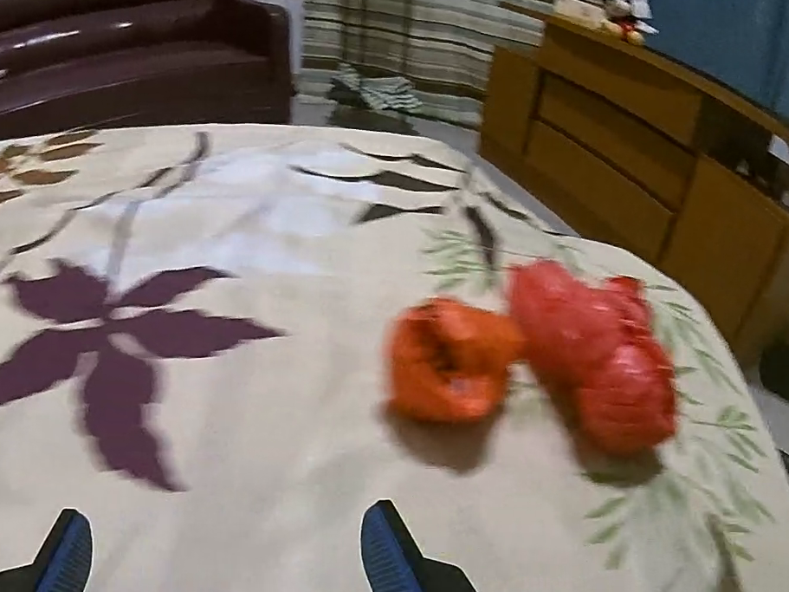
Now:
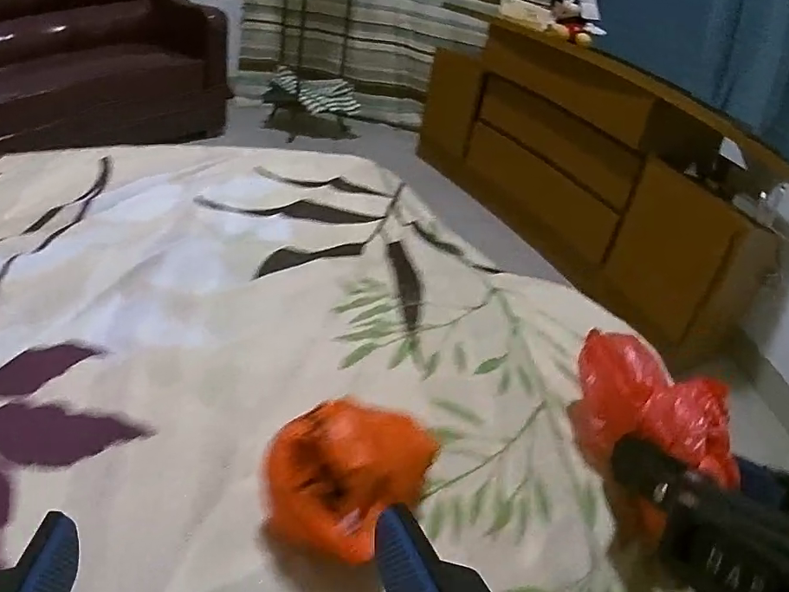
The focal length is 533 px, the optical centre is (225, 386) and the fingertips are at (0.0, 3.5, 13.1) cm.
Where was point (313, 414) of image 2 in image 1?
[422, 307]
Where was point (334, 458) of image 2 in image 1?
[446, 332]
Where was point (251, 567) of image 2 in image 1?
[371, 437]
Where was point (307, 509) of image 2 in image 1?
[423, 378]
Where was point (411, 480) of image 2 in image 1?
[506, 362]
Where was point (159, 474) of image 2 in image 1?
[287, 366]
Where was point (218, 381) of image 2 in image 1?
[332, 299]
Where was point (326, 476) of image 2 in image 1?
[438, 351]
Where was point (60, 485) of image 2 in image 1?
[202, 371]
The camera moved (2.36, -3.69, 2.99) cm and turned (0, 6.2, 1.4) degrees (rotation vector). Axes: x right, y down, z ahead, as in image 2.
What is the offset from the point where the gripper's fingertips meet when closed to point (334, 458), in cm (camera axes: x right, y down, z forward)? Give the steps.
Match in image 1: (446, 332)
Lens distortion: small
With the camera's turn undone = (446, 332) rotated by (0, -6.2, -1.4) degrees = (380, 330)
Disparity in y = 330 - 458 = -128 px
Pixels from centre = 330 - 386 = -56 px
Depth = (focal length * move down - pixels from centre * move ahead) / disparity = (533 * (-3.69) - (-56) * 2.99) / (-128) = (-1966.77 - (-167.44)) / (-128) = -1799.33 / (-128) = 14.1 cm
Right of the camera = (x - centre x) * depth / focal length = (334 - 225) * 14.1 / 533 = 2.9 cm
Down from the camera = (y - centre y) * depth / focal length = (458 - 386) * 14.1 / 533 = 1.9 cm
Offset = (right, down, depth) - fingertips = (2.9, 1.9, 14.1) - (0.0, 3.5, 13.1) = (2.9, -1.6, 1.0) cm
If I closed now, would that point be between the fingertips? maybe
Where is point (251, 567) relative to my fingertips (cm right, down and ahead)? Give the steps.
Match in image 1: (371, 437)
Lens distortion: small
With the camera's turn undone = (371, 437) rotated by (0, -6.2, -1.4) degrees = (312, 433)
Disparity in y = 433 - 567 = -134 px
Pixels from centre = 433 - 386 = 47 px
Depth = (focal length * move down - pixels from centre * move ahead) / disparity = (533 * (-3.69) - 47 * 2.99) / (-134) = (-1966.77 - 140.53) / (-134) = -2107.3 / (-134) = 15.7 cm
Right of the camera ≈ 0.8 cm
Down from the camera ≈ 5.6 cm
Offset = (right, down, depth) - fingertips = (0.8, 5.6, 15.7) - (0.0, 3.5, 13.1) = (0.8, 2.1, 2.6) cm
If I closed now, would that point be between the fingertips? no
